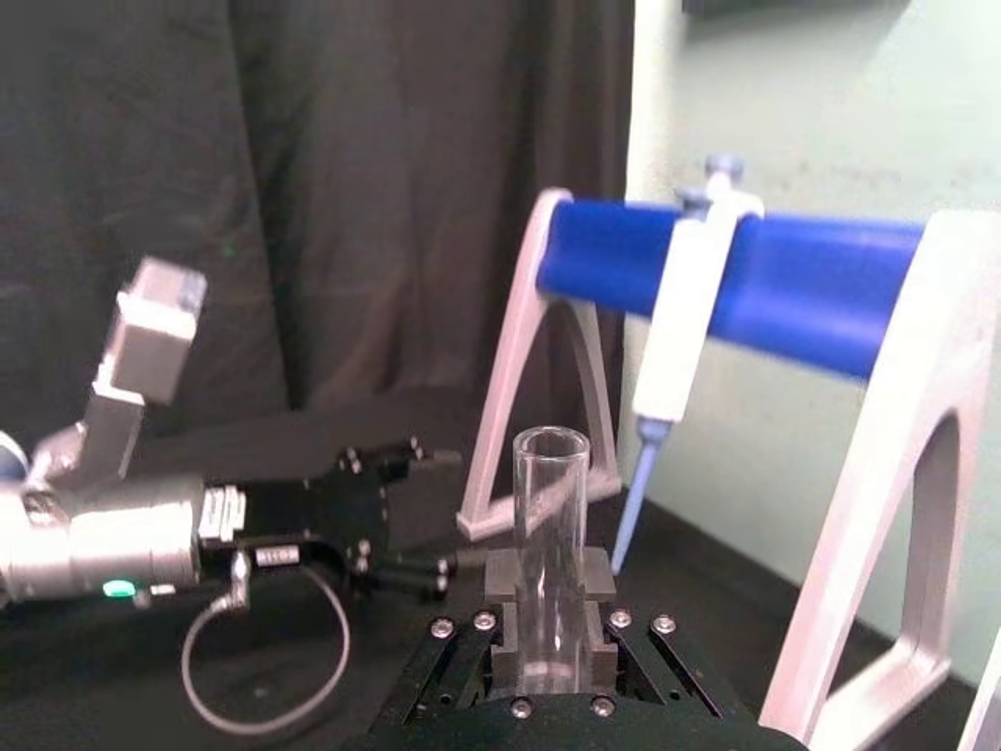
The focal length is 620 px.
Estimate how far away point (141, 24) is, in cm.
56.3
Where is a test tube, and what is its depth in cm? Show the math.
Position in the image: (548, 520)
Endpoints: (520, 560), (581, 560)
Size in the image = 581 - 520 = 61 px
True size ≈ 1.4 cm
Depth = focal length × true size / size in the image = 620 × 1.4 / 61 = 14.2 cm
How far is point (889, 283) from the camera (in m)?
0.263
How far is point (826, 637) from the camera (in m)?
0.272
